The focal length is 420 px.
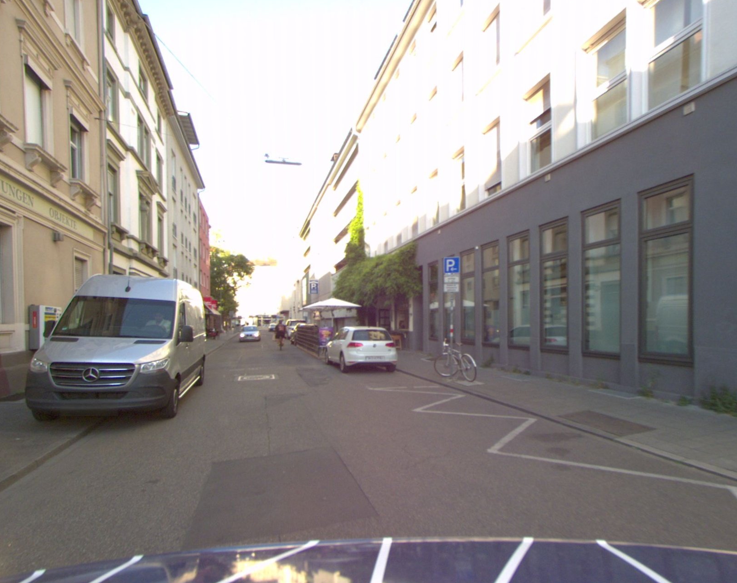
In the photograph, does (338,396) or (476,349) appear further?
(476,349)

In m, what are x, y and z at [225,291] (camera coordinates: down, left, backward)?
(0.27, 21.60, -64.65)

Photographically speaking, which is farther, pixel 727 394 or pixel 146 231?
pixel 146 231

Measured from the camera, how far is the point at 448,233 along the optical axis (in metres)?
15.6

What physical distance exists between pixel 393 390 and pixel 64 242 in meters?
9.95

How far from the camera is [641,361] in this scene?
7482 millimetres

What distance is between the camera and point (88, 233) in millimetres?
13618

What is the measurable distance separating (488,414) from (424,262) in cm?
1112

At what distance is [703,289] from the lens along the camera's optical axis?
6.46m

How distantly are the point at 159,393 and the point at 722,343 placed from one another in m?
8.83

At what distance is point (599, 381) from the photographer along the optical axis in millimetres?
8449

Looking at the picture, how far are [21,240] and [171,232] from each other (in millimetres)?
17361

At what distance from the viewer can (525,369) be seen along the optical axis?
10959 mm

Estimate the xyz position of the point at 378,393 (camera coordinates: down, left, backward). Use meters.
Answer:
(2.42, -0.25, -9.63)

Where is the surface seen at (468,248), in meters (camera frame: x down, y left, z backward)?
(-1.43, -3.41, -14.09)

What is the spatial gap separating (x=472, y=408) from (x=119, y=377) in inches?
240

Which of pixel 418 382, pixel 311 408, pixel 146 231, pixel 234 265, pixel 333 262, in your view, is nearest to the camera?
pixel 311 408

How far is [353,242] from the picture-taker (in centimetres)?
2821

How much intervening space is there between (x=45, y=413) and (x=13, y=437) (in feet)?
3.25

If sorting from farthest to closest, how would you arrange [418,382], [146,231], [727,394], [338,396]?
[146,231] > [418,382] > [338,396] > [727,394]

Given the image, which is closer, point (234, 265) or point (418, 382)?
point (418, 382)

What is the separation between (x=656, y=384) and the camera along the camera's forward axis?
717 centimetres

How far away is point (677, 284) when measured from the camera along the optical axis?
24.2ft
